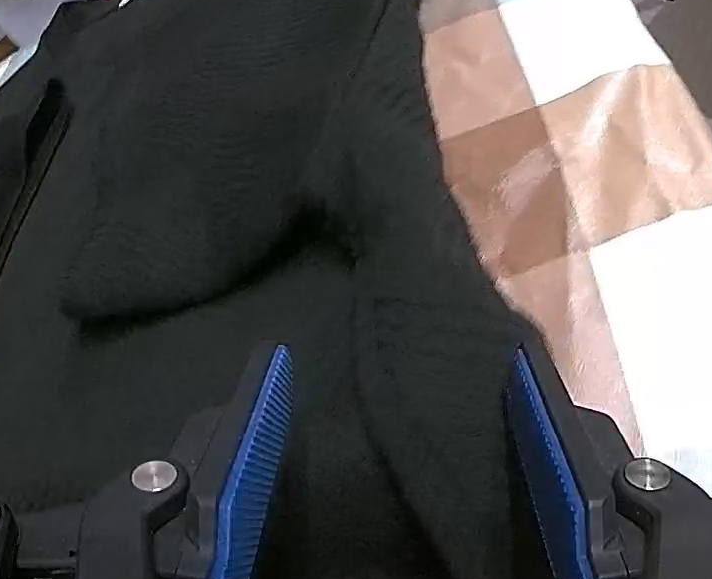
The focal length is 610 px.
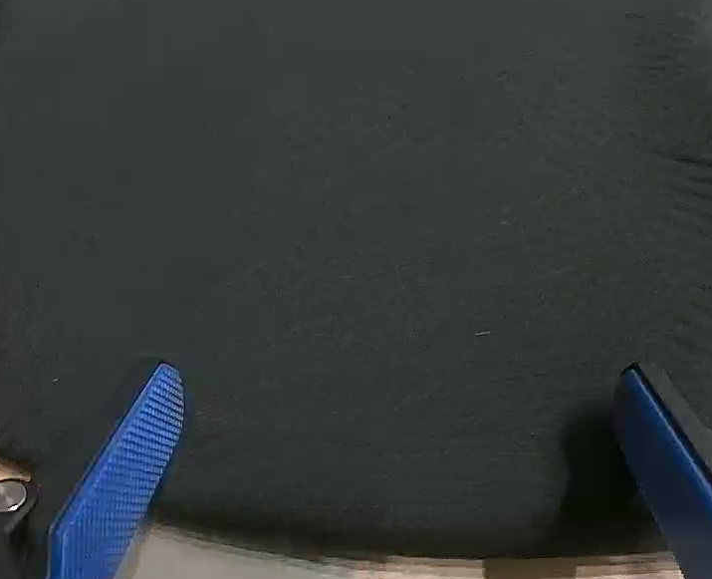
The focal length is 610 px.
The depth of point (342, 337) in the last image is 0.147 m.
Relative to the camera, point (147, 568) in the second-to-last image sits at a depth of 0.068 m.
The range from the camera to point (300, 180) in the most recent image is 0.181 m.
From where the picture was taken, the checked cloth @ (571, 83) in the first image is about 0.219 m away.
